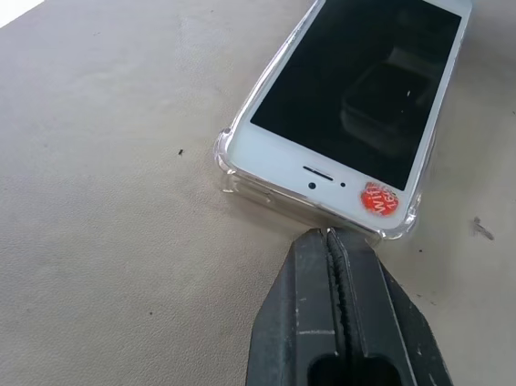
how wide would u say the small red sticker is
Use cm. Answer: 1.1 centimeters
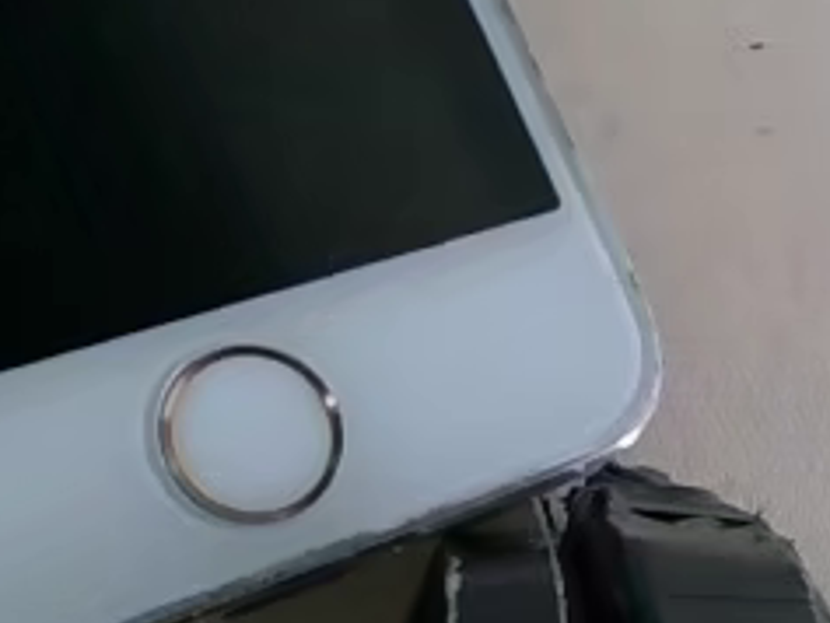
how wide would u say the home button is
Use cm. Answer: 1.2 centimeters
